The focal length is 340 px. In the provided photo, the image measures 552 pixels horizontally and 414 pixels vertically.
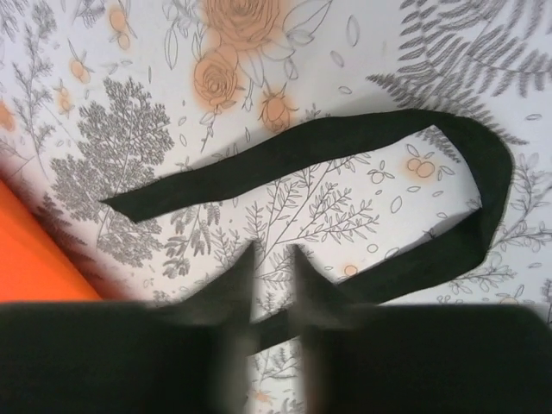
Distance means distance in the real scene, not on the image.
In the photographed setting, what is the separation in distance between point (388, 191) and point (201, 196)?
0.119 metres

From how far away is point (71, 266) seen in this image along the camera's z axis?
0.279 m

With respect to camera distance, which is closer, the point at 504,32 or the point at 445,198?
the point at 504,32

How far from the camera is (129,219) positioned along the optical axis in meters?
0.260

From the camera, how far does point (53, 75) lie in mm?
224

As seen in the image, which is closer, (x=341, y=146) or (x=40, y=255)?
(x=341, y=146)

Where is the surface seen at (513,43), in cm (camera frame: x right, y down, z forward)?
(9.8, -6.7, 14.0)

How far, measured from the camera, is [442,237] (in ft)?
0.605

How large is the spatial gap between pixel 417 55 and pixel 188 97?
12.5 cm

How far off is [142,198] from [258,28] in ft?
0.472

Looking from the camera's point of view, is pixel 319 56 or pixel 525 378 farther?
pixel 319 56

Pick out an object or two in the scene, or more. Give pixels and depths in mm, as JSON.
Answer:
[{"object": "ribbon", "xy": [345, 138], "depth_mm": 177}]

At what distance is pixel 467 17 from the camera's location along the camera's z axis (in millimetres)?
141

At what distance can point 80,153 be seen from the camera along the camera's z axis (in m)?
0.248

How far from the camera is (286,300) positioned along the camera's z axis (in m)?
0.245

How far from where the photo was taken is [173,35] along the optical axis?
186mm

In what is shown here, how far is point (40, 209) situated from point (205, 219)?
6.57 inches

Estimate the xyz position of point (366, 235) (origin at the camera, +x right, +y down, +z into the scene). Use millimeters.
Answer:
(53, 17, 201)
